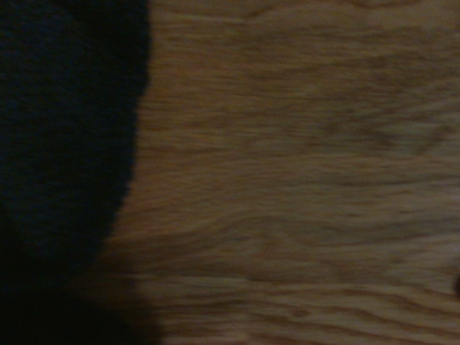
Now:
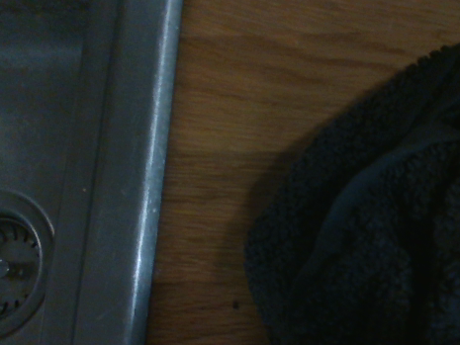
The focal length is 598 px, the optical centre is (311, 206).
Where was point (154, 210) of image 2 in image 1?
out of view
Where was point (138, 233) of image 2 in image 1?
out of view
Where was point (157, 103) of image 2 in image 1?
out of view
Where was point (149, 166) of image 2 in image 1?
out of view
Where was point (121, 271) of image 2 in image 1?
out of view
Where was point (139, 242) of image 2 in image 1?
out of view
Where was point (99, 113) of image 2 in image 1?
out of view
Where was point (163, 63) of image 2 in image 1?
out of view
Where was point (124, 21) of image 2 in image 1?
out of view
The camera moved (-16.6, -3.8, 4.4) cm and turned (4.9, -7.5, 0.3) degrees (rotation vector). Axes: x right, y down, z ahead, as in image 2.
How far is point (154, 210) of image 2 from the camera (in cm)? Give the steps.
Match in image 1: out of view, so can't triangulate
Depth ≈ 23.8 cm
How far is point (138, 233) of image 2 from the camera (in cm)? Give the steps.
Match in image 1: out of view, so can't triangulate
Depth ≈ 23.2 cm
